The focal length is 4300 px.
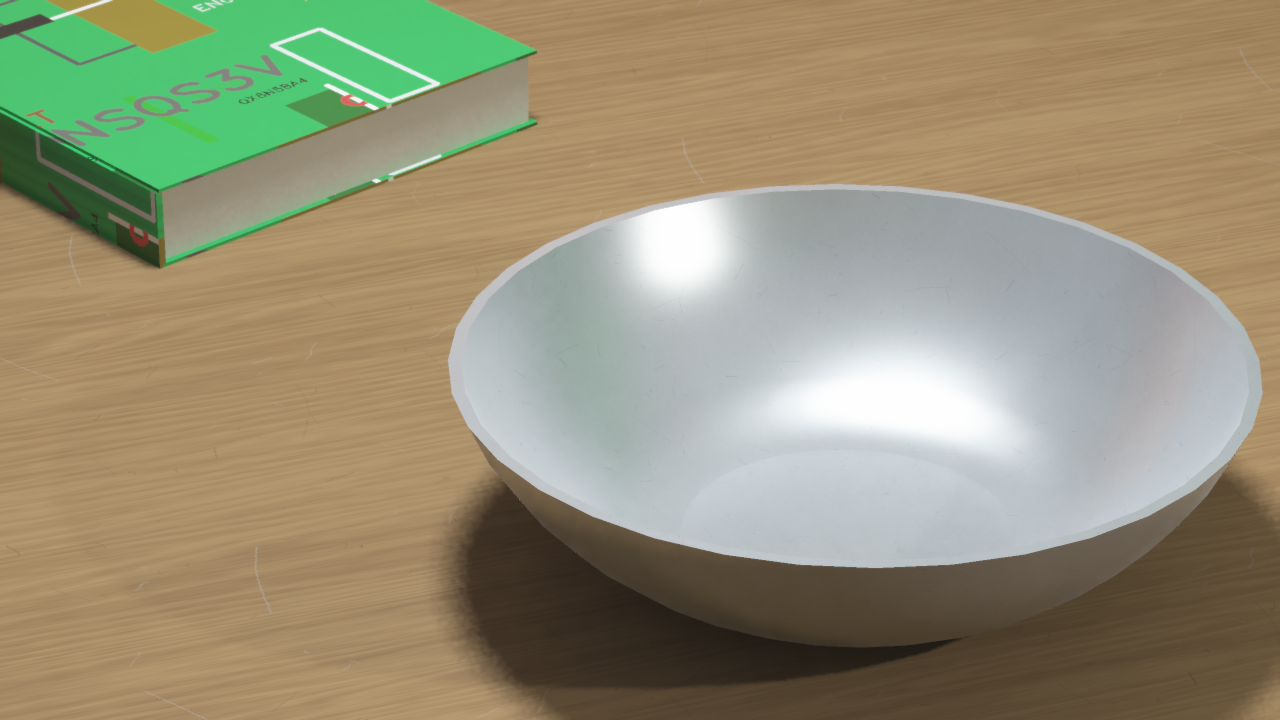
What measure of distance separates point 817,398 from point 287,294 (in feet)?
0.498

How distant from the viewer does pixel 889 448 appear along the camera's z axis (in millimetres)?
1025

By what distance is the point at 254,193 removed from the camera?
1.134 meters

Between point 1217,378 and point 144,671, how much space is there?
252mm

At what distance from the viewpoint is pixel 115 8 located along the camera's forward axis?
1.210m

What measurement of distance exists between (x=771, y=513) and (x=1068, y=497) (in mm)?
69

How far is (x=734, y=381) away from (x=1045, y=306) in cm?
7.7

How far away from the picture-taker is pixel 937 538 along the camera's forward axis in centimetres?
98.8

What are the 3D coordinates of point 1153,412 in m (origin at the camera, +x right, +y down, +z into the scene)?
(0.119, 0.012, 0.999)

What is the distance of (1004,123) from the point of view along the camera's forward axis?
1.198 m

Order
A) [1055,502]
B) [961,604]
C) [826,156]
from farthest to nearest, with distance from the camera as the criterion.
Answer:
[826,156] → [1055,502] → [961,604]

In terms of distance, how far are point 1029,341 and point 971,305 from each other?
0.018 metres

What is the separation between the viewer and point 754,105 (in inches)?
47.57

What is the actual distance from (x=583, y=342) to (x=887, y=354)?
0.251 feet

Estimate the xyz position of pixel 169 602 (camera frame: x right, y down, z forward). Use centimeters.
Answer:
(-10.6, 5.5, 97.0)

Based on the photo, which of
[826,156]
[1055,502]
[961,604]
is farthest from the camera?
[826,156]

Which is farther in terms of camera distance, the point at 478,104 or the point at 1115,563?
the point at 478,104

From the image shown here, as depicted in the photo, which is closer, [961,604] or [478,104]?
[961,604]

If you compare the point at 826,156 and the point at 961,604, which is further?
the point at 826,156

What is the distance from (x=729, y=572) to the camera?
0.899 metres

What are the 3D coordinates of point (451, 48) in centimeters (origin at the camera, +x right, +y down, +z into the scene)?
(-5.2, -8.6, 118.7)

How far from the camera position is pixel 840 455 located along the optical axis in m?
1.023

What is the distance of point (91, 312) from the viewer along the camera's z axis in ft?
3.595
